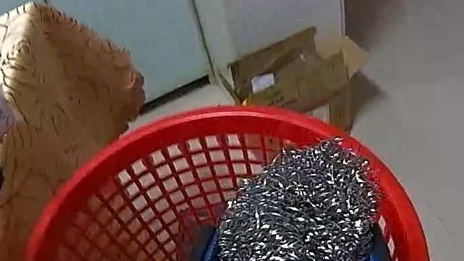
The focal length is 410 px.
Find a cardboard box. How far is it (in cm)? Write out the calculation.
Location: (304, 73)
Opposite edges: (245, 56), (350, 84)
Span in the image = √((350 − 245)² + (84 − 56)²) = 109 px
Physical span ≈ 26.7 cm
Distance from the camera = focal length × physical span ÷ span in the image = 410 × 26.7 ÷ 109 = 100.4 cm
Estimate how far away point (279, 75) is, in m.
1.029
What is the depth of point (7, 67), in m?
0.320
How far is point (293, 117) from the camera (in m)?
0.235
